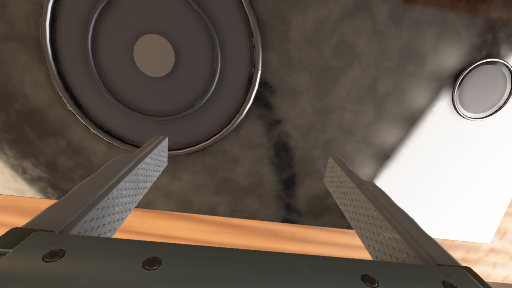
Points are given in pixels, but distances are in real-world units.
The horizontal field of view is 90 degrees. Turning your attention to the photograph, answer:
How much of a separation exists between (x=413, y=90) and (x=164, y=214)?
22.42 inches

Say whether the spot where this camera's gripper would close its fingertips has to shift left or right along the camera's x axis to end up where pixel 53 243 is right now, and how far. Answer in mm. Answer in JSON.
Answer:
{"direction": "left", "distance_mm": 48}

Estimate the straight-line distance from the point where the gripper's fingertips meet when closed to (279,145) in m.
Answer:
0.300

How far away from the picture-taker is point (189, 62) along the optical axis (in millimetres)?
451

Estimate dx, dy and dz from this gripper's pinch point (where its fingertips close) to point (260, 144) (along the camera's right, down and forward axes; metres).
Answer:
(0.015, -0.012, 0.294)

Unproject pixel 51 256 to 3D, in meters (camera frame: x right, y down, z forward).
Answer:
(-0.051, 0.028, 0.064)

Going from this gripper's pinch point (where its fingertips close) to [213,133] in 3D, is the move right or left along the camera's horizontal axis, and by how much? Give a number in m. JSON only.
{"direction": "left", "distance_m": 0.076}

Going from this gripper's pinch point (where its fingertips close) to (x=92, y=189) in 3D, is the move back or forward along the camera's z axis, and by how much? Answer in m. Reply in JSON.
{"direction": "back", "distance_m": 0.094}

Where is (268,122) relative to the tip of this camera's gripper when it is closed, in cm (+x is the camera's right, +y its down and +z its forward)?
(3.0, -5.4, 28.1)

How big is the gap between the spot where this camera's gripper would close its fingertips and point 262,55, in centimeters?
29.1

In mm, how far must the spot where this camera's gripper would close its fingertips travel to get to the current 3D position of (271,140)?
295

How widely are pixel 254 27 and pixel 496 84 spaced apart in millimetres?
458

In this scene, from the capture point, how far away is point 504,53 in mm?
461

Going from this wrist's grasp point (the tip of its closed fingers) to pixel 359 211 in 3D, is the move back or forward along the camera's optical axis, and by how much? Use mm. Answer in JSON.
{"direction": "back", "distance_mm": 58}

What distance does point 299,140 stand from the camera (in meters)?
0.501

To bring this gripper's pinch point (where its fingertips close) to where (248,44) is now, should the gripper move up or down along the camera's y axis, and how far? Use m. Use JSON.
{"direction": "up", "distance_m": 0.185}

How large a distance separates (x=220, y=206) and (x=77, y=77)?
1.173 ft

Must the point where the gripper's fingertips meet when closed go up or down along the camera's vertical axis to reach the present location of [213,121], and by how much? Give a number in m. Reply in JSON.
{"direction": "up", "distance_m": 0.055}

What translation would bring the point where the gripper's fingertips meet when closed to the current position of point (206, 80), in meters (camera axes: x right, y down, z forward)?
(-0.083, -0.127, 0.253)

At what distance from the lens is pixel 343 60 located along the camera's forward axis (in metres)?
0.458
